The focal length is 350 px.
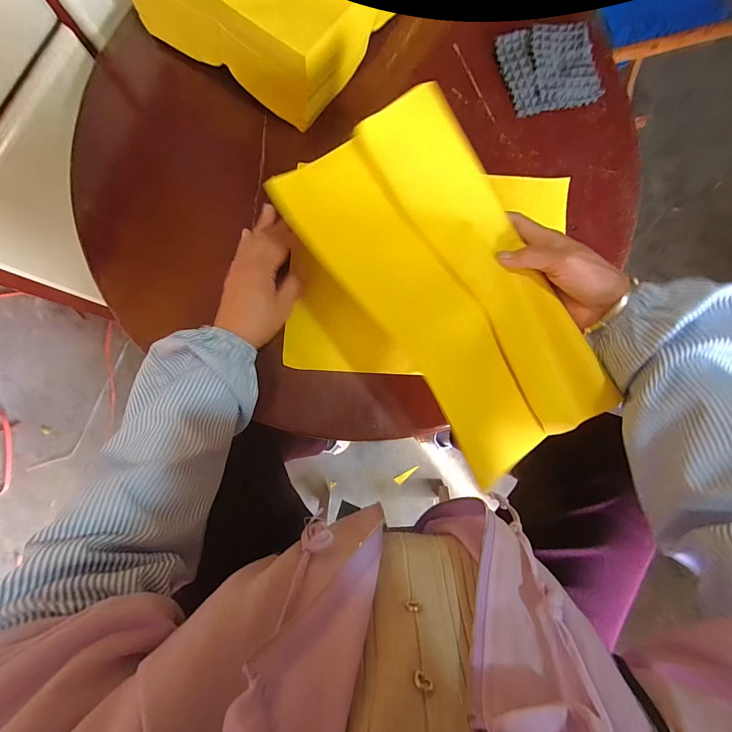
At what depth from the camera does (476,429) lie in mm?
319

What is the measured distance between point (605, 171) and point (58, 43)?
748 mm

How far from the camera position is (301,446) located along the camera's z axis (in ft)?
2.202

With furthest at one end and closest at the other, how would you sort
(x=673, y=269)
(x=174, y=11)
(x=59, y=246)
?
(x=673, y=269), (x=59, y=246), (x=174, y=11)

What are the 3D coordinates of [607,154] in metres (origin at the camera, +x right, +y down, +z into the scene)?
(0.328, -0.288, 0.468)

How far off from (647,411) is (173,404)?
1.361ft

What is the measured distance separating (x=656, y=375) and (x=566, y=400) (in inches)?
2.96

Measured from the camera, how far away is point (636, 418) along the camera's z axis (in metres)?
0.306

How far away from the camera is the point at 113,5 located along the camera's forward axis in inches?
19.46

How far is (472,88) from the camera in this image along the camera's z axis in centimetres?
47.3

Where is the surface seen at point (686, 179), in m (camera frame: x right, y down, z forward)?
(0.927, -0.539, 0.995)

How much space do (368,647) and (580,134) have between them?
0.615 meters

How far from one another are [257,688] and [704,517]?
1.059 ft

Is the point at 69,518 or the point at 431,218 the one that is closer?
the point at 69,518

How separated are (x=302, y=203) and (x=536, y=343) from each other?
261 millimetres

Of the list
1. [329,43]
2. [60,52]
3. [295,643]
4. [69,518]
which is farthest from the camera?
[60,52]

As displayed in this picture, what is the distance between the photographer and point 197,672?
0.605 ft

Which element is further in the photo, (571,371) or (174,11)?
(174,11)

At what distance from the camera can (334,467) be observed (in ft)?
2.966

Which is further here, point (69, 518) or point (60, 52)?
point (60, 52)

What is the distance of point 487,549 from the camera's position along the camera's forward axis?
25.8 cm

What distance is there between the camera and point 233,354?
343mm

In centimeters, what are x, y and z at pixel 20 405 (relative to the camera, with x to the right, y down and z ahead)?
(-87.2, 9.8, 89.7)
